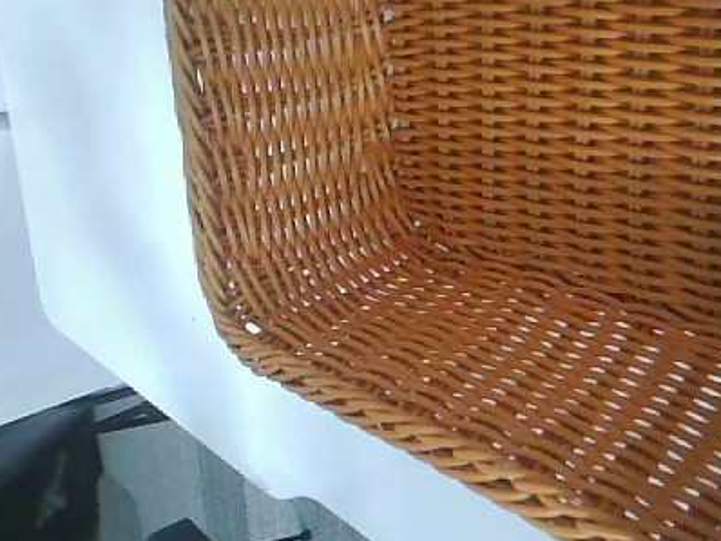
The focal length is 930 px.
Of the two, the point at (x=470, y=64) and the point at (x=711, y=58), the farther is the point at (x=470, y=64).
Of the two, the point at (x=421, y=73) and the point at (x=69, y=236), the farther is the point at (x=69, y=236).
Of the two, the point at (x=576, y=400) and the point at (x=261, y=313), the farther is the point at (x=261, y=313).
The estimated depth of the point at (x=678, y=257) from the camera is 0.281m.
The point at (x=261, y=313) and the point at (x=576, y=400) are 0.135m apart.
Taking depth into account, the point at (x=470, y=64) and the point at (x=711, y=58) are 0.095m apart.
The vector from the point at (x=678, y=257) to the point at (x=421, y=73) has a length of 0.122m.
